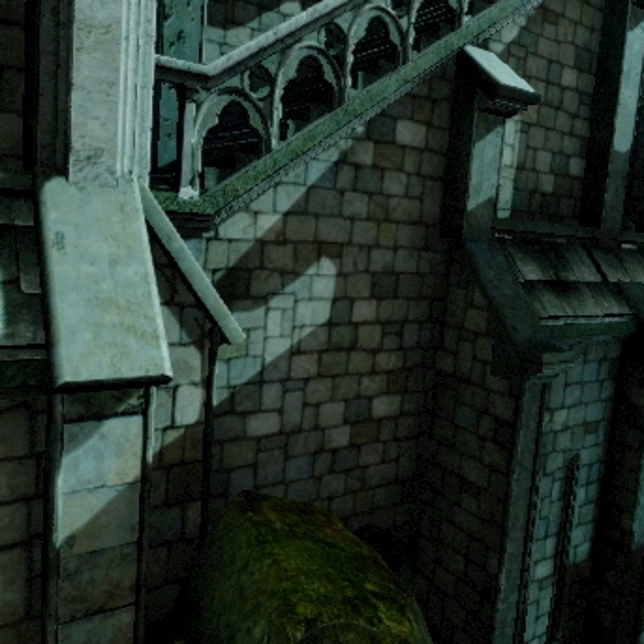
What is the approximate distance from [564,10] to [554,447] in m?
6.59

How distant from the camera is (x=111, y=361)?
13.7 ft

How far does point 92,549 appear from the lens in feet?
15.1

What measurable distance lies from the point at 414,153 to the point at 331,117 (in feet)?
4.89

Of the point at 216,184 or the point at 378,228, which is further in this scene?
the point at 378,228

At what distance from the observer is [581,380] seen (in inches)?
353

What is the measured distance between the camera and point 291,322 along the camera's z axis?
7211 millimetres

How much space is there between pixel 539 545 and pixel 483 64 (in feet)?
22.6

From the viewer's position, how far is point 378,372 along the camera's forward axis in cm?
809

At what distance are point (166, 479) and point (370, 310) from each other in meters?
3.32

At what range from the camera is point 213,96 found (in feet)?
19.9

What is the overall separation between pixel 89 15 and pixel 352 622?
16.3ft

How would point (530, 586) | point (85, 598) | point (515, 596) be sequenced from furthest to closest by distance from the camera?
point (530, 586), point (515, 596), point (85, 598)

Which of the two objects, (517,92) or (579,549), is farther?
(579,549)

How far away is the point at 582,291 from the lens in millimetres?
8653

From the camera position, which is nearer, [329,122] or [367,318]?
[329,122]

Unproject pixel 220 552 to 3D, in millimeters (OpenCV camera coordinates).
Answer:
(-890, 2029, 5453)

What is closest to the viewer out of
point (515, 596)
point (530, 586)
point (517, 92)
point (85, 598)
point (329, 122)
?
point (85, 598)

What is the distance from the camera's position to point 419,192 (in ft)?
26.1

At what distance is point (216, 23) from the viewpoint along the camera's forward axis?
8.56 meters

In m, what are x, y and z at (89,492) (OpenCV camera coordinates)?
(-1.70, 1.24, 4.50)

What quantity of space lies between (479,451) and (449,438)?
0.53 m

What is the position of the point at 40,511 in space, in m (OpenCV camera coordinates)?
(-2.13, 1.42, 4.67)
